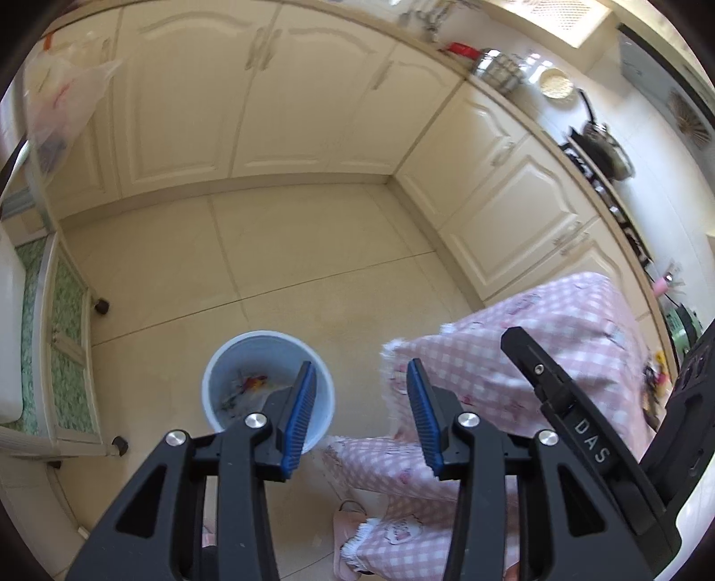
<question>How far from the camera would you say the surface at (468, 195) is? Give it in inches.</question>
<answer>Depth: 42.4 inches.</answer>
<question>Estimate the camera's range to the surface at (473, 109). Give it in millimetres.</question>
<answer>It's about 900 millimetres away.</answer>
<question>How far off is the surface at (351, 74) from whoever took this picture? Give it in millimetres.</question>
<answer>About 692 millimetres.</answer>
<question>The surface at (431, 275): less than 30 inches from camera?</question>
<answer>no</answer>
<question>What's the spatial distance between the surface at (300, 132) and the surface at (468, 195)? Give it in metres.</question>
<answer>Just about 0.744 metres.</answer>
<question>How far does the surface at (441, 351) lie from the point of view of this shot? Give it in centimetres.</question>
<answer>38.4 centimetres from the camera.</answer>
